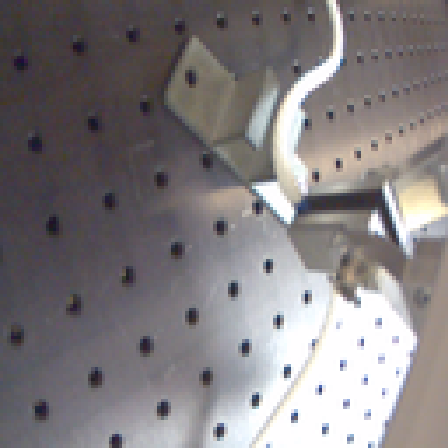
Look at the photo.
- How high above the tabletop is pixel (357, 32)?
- 0 millimetres
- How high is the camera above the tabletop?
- 144 millimetres
